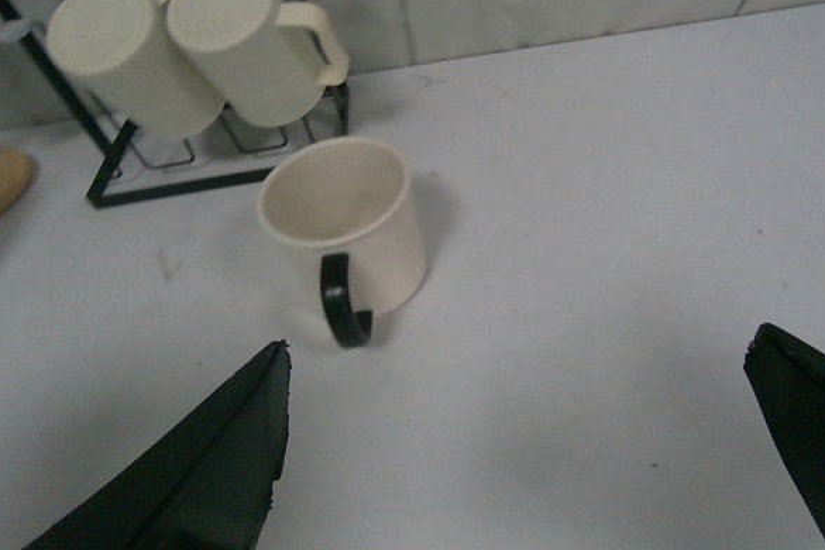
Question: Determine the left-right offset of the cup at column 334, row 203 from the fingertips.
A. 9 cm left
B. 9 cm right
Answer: A

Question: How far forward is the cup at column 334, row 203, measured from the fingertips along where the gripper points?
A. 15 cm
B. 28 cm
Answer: B

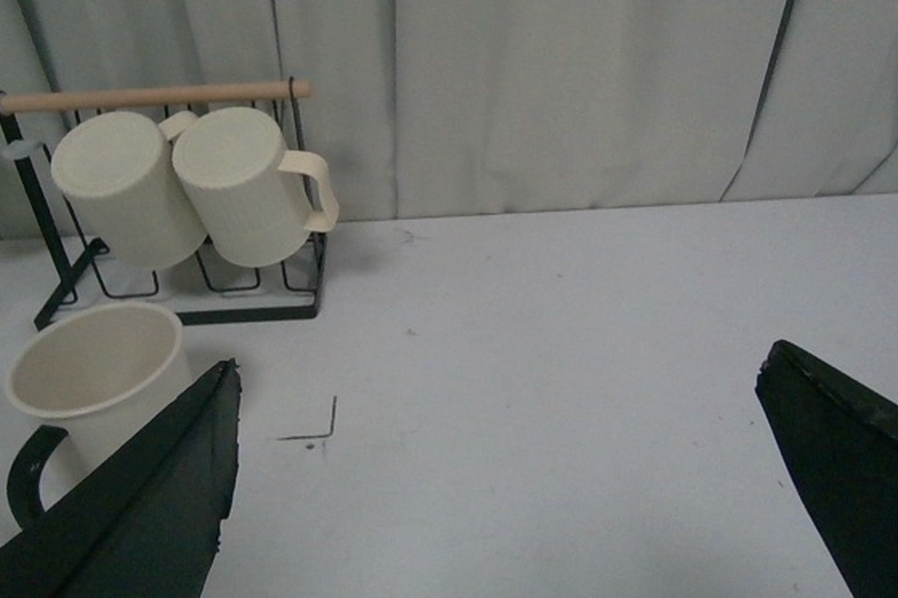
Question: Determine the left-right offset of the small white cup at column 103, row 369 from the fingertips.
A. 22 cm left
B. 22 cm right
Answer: A

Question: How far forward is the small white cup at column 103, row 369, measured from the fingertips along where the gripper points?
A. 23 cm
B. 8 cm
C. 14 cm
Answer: A

